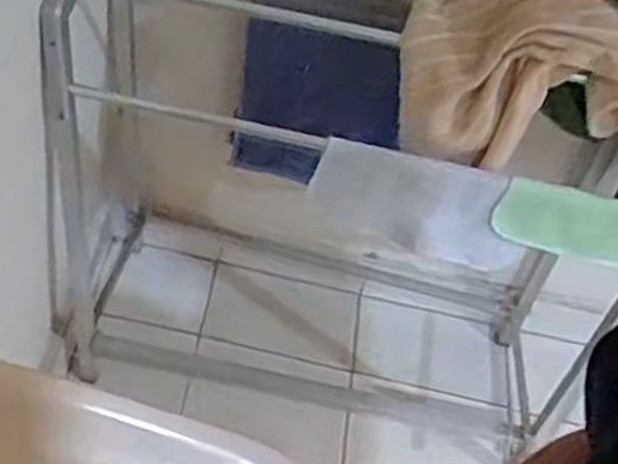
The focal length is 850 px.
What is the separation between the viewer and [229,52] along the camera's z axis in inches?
56.40

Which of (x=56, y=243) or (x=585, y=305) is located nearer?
(x=56, y=243)

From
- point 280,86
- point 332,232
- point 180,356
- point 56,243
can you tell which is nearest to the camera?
point 280,86

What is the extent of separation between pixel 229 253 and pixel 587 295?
0.720 m

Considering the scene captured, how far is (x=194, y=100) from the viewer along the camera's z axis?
1.568m

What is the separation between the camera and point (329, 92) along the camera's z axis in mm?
1186

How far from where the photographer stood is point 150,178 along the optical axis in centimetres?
164.5

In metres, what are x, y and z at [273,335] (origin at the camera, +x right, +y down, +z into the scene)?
(-0.076, 0.216, 1.802)

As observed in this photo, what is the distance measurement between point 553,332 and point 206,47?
967 millimetres

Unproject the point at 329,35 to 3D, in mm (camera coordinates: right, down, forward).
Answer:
(26, -251, 1086)

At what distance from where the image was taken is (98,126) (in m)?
1.453

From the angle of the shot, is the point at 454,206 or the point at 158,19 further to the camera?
the point at 158,19

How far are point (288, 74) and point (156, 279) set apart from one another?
0.684 metres

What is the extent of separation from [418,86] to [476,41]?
94mm

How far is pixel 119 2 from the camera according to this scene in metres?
1.342

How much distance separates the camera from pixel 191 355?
1.564 m

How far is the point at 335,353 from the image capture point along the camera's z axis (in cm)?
183.0

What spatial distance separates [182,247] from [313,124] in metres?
0.648

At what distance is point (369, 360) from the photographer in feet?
6.024

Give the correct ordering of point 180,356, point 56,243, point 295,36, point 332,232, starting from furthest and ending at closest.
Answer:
point 332,232 > point 180,356 > point 56,243 > point 295,36

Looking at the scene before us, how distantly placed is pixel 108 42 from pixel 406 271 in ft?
2.495

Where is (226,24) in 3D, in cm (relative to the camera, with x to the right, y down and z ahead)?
(-13.3, -33.8, 136.6)

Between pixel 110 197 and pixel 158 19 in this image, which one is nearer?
pixel 158 19
